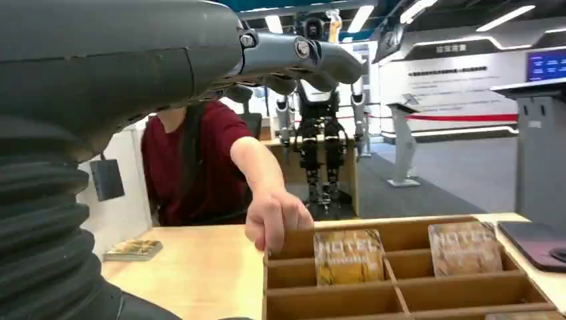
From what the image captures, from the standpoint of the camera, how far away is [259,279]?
1.353ft
